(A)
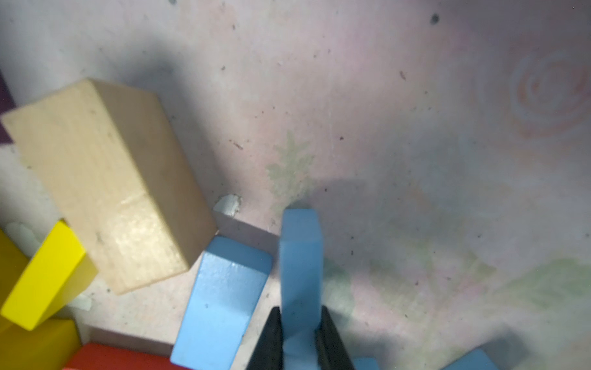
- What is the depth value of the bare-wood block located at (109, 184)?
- Approx. 7 cm
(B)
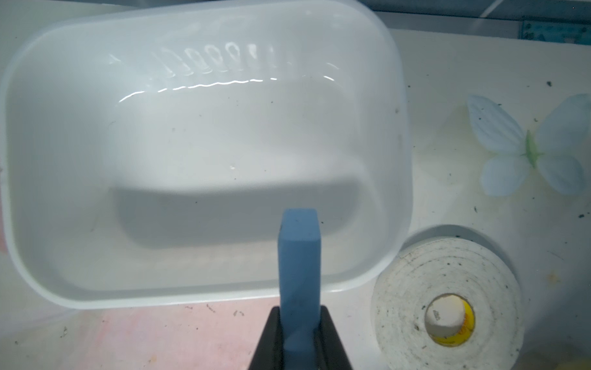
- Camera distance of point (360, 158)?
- Approx. 20 cm
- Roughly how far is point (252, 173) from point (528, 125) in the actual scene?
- Approx. 25 cm
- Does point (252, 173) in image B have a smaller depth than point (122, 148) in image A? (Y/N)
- N
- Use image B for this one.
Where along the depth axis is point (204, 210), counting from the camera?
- Approx. 20 cm
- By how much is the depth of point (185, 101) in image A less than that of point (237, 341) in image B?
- 10 cm
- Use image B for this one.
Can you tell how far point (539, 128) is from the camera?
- Approx. 20 cm
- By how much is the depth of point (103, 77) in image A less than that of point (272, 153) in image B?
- 11 cm
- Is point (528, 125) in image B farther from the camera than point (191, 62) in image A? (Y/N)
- Y
